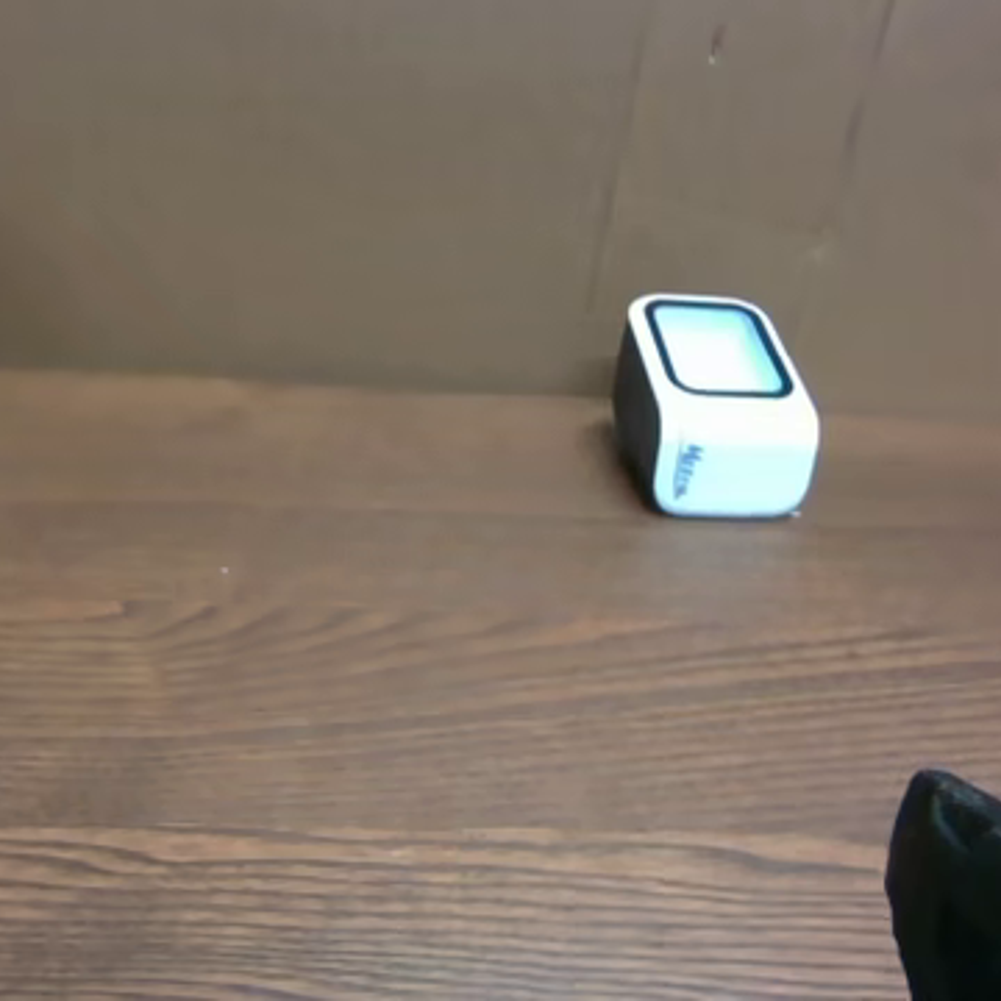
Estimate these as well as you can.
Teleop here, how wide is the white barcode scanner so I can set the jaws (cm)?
Approximately 10.9 cm.
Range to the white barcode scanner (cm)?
Approximately 47.5 cm.
